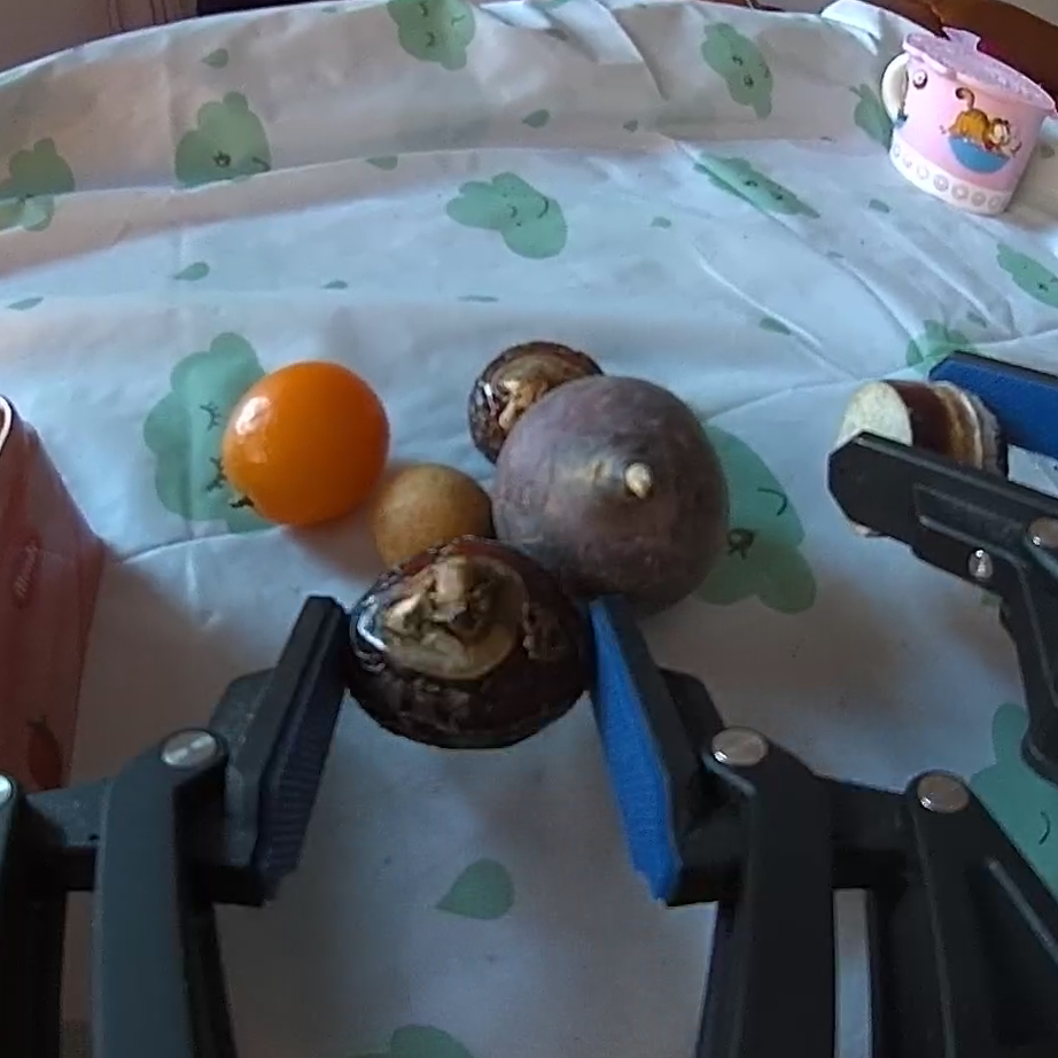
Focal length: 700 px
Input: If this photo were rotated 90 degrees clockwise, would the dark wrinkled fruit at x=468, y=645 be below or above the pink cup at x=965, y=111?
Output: Above
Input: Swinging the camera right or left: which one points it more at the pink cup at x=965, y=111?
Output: Right
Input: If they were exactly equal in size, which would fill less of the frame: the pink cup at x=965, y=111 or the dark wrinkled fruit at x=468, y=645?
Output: The pink cup
